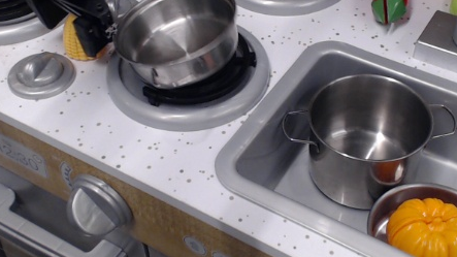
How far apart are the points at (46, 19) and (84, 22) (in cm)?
7.0
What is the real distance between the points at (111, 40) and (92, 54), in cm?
2.3
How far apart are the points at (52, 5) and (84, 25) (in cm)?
6.8
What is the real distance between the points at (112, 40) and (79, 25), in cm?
4.9
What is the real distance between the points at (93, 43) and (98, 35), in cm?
0.8
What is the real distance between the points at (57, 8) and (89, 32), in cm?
7.3
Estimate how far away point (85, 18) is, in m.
0.480
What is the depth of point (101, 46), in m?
0.521
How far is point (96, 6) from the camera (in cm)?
46.7
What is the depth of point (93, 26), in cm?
48.2
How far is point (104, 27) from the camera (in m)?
0.480
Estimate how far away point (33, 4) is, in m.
0.511
